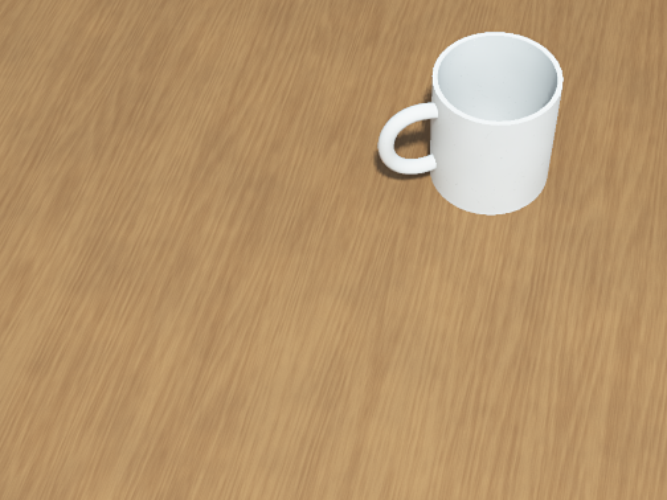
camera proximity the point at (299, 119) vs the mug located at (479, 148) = mug located at (479, 148)
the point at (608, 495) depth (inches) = 23.2
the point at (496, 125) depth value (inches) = 25.0
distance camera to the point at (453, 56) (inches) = 26.8
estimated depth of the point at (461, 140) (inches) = 25.9
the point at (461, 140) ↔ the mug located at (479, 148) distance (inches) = 0.5
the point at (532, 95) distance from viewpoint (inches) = 27.7
